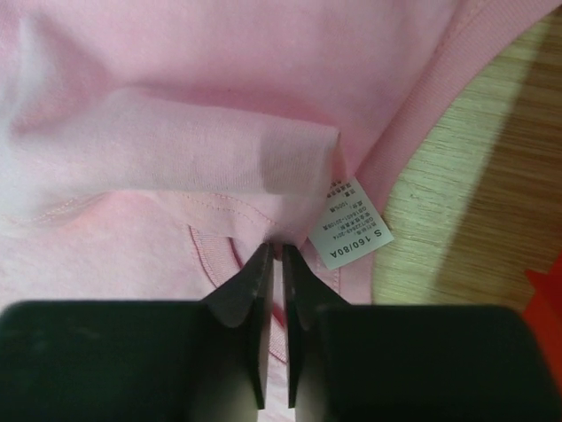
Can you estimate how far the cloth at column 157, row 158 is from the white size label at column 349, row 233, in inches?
~3.0 inches.

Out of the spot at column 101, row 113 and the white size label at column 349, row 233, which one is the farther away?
The white size label at column 349, row 233.

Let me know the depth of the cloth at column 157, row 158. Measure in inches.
~4.1 inches.

